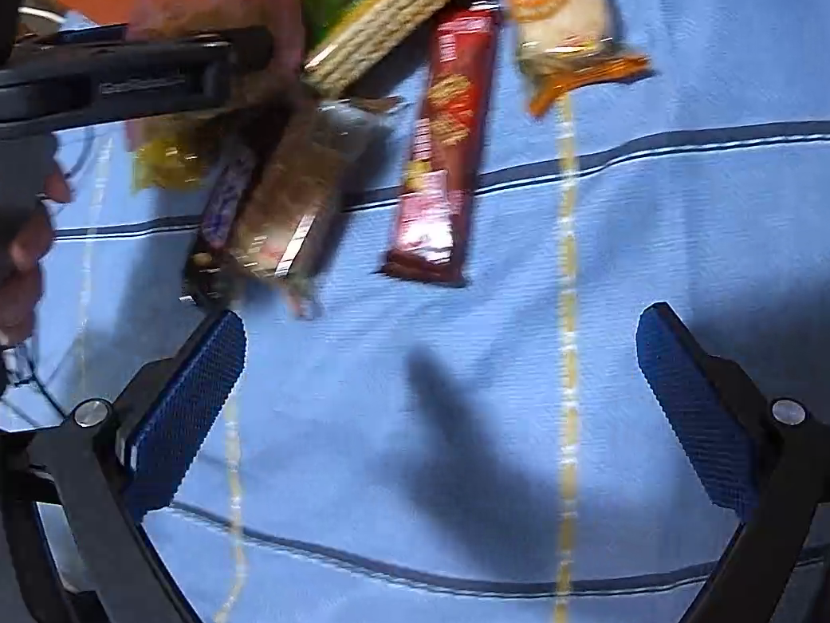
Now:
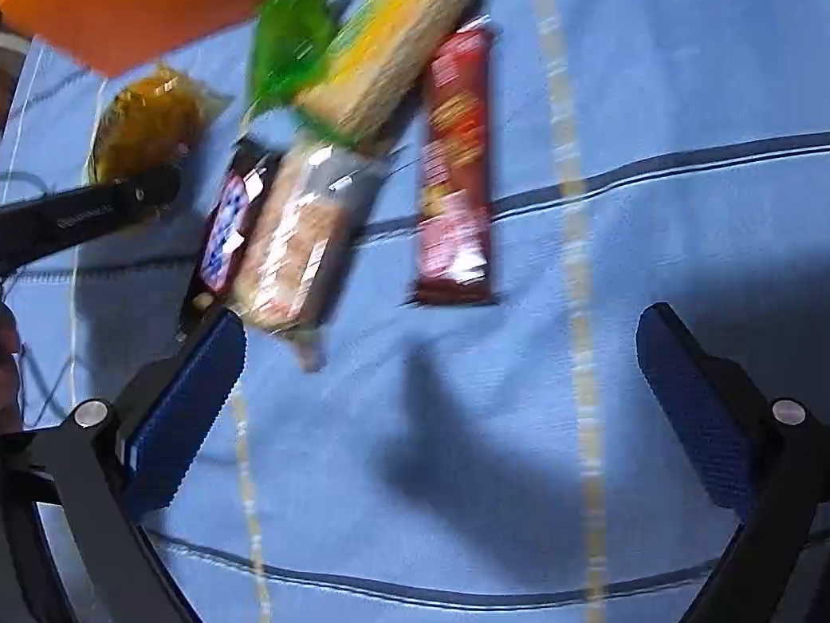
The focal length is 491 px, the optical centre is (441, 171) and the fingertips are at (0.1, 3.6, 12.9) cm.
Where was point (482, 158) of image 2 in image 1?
[468, 139]
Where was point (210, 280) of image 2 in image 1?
[212, 238]
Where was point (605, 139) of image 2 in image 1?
[605, 117]
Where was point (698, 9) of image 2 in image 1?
out of view
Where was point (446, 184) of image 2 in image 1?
[430, 162]
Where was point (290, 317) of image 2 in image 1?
[284, 263]
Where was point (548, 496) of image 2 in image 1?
[522, 481]
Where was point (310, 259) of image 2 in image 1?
[305, 218]
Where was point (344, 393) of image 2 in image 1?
[331, 359]
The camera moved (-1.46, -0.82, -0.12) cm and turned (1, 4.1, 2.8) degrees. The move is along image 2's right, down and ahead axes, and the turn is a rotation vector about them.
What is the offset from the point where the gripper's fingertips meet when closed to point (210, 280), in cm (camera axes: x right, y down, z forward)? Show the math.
Match in image 1: (212, 238)
Lens distortion: significant, but it mostly cancels in the depth
Without the rotation = (212, 238) rotated by (-1, -4.1, -2.8) degrees = (171, 262)
Shift in x = 171 - 210 = -39 px
Pixels from centre = 171 - 441 = -270 px
Depth = (focal length · move right - pixels from centre · move ahead) / shift = (491 · (-1.46) - (-270) · (-0.12)) / (-39) = (-716.86 - 32.4) / (-39) = -749.26 / (-39) = 19.2 cm
Right of the camera ≈ -10.0 cm
Down from the camera ≈ 4.7 cm
Offset = (right, down, depth) - fingertips = (-10.0, 4.7, 19.2) - (0.1, 3.6, 12.9) = (-10.1, 1.1, 6.3) cm
Would the fingertips close on that exact spot? no
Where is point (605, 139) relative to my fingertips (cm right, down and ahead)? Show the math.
Match in image 1: (605, 117)
Lens distortion: small
Without the rotation = (605, 117) rotated by (-1, -4.1, -2.8) degrees = (564, 120)
Shift in x = 564 - 605 = -41 px
Pixels from centre = 564 - 441 = 123 px
Depth = (focal length · move right - pixels from centre · move ahead) / shift = (491 · (-1.46) - 123 · (-0.12)) / (-41) = (-716.86 - (-14.76)) / (-41) = -702.1 / (-41) = 17.1 cm
Right of the camera ≈ 6.0 cm
Down from the camera ≈ -1.2 cm
Offset = (right, down, depth) - fingertips = (6.0, -1.2, 17.1) - (0.1, 3.6, 12.9) = (5.9, -4.8, 4.2) cm
Would the fingertips close on that exact spot? no
